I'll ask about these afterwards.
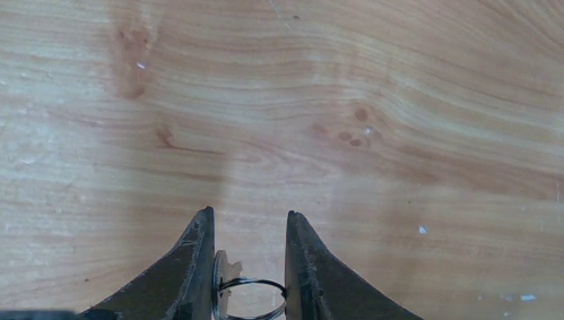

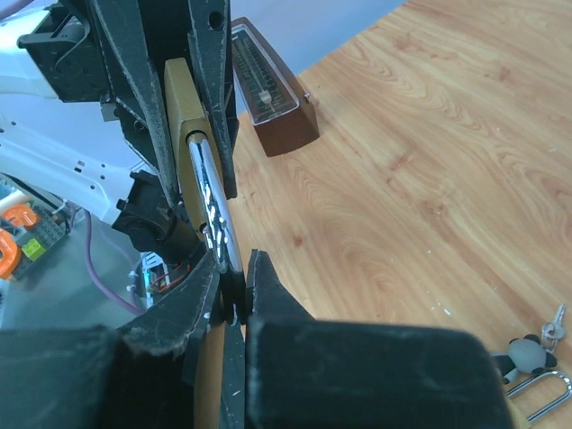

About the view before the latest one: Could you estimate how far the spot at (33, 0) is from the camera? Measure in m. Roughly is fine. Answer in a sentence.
The distance from the camera to the spot at (33, 0) is 0.16 meters.

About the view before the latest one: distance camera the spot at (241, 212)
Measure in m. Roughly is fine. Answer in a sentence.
The distance between the lens and the spot at (241, 212) is 0.19 meters.

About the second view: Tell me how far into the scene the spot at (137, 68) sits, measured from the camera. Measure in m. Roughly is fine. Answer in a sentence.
The camera's distance to the spot at (137, 68) comes out to 0.16 meters.

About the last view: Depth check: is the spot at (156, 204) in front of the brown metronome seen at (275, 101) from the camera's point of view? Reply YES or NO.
YES.

